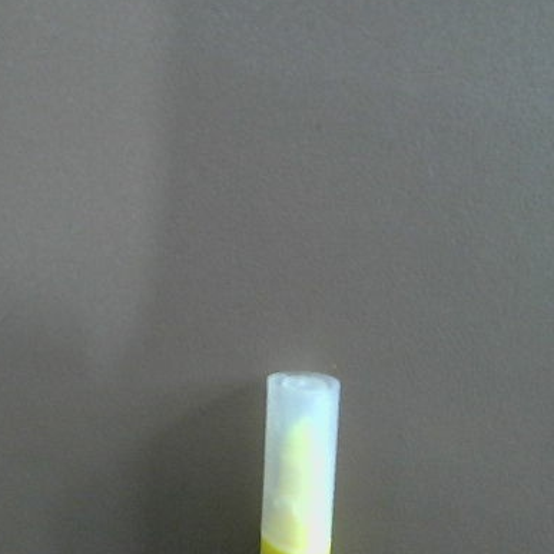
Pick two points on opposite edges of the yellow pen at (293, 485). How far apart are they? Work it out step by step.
Actual size ≈ 1.5 cm
Edges: (264, 484), (334, 488)
Size in pixels = √((334 - 264)² + (488 - 484)²) = 70 px
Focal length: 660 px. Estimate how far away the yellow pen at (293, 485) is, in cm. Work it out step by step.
Distance = focal length · actual size / size in pixels = 660 · 1.5 / 70 = 14.1 cm
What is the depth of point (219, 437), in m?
0.15
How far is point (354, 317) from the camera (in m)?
0.15
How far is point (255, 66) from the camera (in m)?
0.14
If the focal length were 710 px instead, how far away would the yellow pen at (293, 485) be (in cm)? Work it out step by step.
Distance = focal length · actual size / size in pixels = 710 · 1.5 / 70 = 15.2 cm
